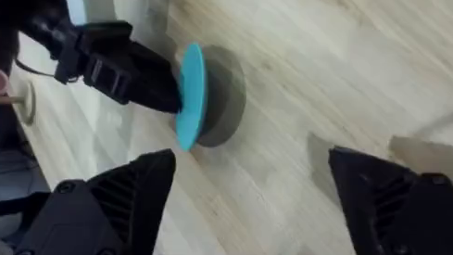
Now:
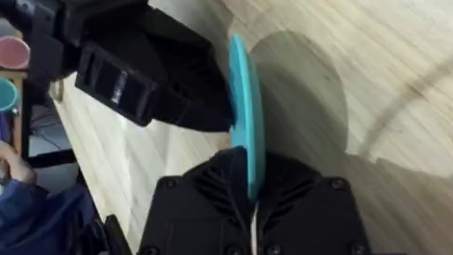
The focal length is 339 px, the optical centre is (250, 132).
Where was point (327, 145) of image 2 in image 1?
[231, 103]
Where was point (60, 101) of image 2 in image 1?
[30, 124]
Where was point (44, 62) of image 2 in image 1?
[64, 56]
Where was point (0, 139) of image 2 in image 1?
out of view
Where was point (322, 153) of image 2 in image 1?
[229, 109]
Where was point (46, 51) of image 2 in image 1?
[67, 49]
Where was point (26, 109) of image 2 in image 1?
out of view
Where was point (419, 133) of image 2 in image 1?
[270, 86]
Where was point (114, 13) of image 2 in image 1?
[107, 31]
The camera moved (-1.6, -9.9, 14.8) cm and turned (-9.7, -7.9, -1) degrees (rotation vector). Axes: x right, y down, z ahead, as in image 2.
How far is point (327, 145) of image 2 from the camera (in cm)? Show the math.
Same point in image 1: (231, 103)
Lens distortion: small
Without the rotation = (231, 103) rotated by (9.7, 7.9, 1) degrees = (279, 44)
Parallax in y = 44 − 145 = -101 px
Pixels from centre = 44 − 132 = -88 px
Depth = (focal length × move down − pixels from centre × move ahead) / parallax = (339 × (-9.9) − (-88) × 14.8) / (-101) = (-3356.1 − (-1302.4)) / (-101) = -2053.7 / (-101) = 20.3 cm
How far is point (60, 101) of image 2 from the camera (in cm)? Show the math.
Same point in image 1: (30, 124)
Lens distortion: small
Without the rotation = (30, 124) rotated by (9.7, 7.9, 1) degrees = (89, 65)
Parallax in y = 65 − 101 = -36 px
Pixels from centre = 65 − 132 = -67 px
Depth = (focal length × move down − pixels from centre × move ahead) / parallax = (339 × (-9.9) − (-67) × 14.8) / (-36) = (-3356.1 − (-991.6)) / (-36) = -2364.5 / (-36) = 65.7 cm
